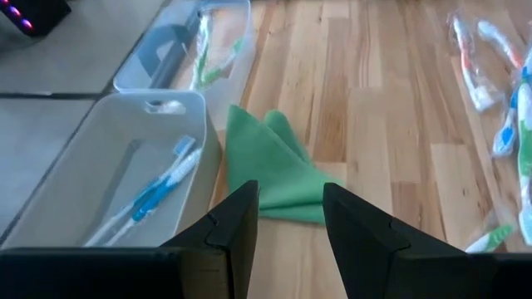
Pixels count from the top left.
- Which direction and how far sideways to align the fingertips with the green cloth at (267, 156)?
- Left 11 mm
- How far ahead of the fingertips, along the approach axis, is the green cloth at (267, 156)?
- 186 mm
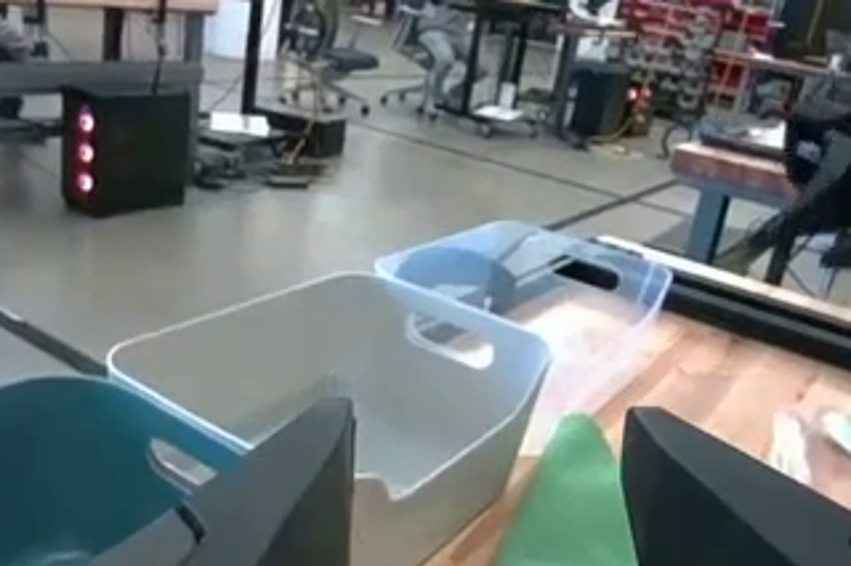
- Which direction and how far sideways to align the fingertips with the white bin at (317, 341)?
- Left 67 mm
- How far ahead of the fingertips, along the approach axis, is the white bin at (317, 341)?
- 361 mm
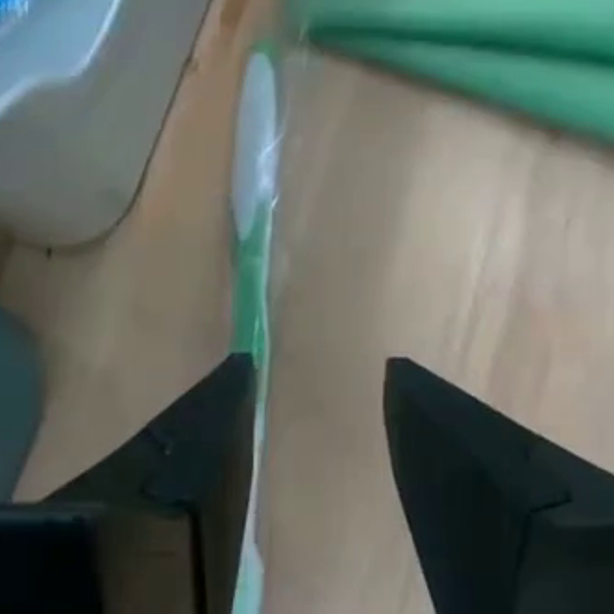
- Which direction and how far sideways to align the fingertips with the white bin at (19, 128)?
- Left 59 mm
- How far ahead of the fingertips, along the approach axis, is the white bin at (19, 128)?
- 25 mm
